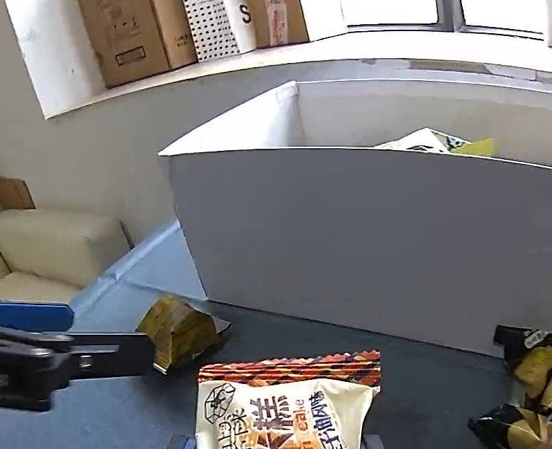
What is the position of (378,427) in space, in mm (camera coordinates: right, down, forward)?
(54, 101, 194)

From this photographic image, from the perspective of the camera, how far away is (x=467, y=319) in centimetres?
21.7

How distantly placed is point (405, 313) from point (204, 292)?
0.16 m

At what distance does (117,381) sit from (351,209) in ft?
0.62

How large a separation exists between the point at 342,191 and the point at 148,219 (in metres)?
0.68

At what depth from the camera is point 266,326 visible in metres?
0.28

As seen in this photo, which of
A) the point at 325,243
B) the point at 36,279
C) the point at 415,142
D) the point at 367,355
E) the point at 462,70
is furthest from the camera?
the point at 36,279

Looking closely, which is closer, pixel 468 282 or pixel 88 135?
pixel 468 282

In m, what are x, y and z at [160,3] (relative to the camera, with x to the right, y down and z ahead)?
(-0.230, -0.480, 0.791)

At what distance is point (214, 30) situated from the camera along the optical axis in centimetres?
83.6

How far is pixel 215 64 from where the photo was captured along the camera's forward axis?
722mm

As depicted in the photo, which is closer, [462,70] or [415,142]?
[415,142]

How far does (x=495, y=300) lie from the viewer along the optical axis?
0.663 ft

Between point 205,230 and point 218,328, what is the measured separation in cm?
6.8

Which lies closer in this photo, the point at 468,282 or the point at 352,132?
the point at 468,282

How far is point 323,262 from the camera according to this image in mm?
248

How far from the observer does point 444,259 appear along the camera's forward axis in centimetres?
20.7

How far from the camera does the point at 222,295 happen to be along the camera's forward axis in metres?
0.31

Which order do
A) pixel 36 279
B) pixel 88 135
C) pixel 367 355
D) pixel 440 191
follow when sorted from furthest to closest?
pixel 36 279, pixel 88 135, pixel 440 191, pixel 367 355

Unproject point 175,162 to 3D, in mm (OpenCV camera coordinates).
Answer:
(-62, -41, 262)

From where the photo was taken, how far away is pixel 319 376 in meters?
0.12

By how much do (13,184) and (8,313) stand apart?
42.99 inches

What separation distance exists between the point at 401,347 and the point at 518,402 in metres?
0.08
